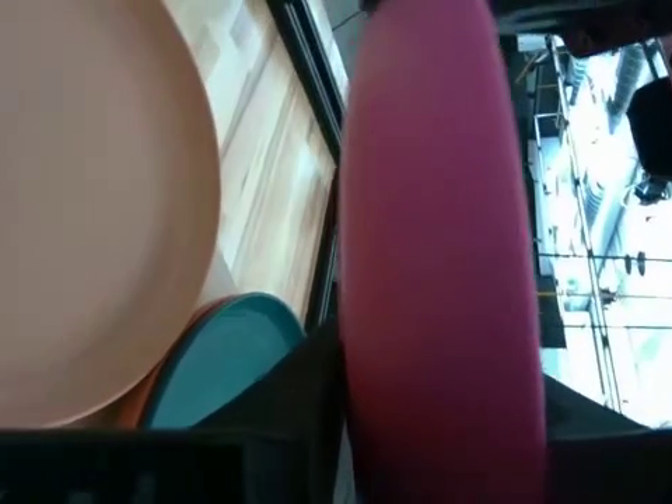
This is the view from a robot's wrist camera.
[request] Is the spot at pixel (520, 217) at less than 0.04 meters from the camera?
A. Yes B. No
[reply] B
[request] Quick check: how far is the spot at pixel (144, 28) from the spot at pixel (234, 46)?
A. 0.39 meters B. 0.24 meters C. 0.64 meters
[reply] B
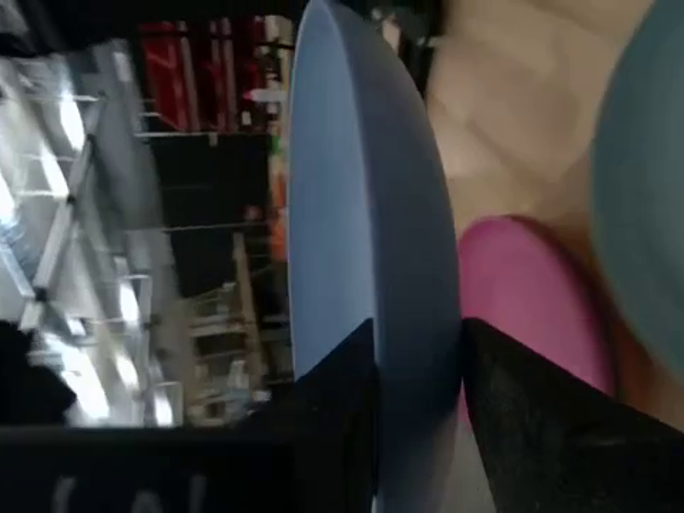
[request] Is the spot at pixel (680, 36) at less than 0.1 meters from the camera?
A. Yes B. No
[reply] B
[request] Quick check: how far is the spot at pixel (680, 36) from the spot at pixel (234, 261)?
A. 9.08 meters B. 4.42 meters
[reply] B
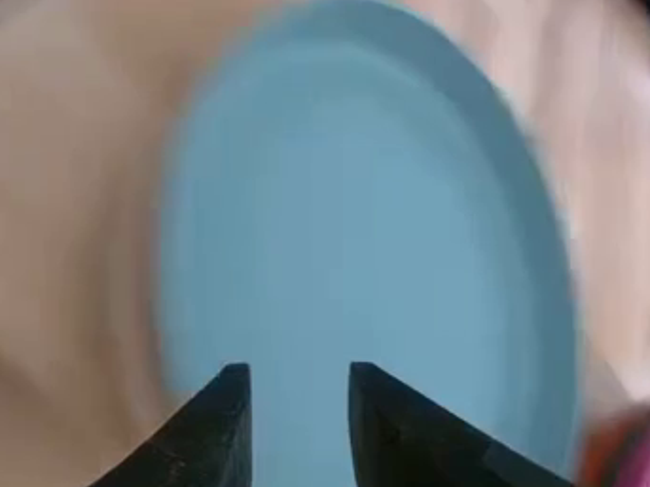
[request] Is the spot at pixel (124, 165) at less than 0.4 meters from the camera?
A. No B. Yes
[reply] B
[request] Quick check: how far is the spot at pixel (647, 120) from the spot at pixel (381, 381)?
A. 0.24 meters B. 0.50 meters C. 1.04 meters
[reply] B
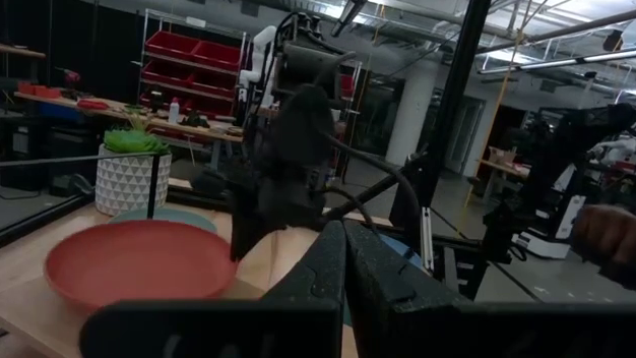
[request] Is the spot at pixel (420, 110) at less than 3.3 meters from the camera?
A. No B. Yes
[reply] A
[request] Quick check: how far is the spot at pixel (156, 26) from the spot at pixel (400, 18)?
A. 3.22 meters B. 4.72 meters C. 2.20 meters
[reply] A
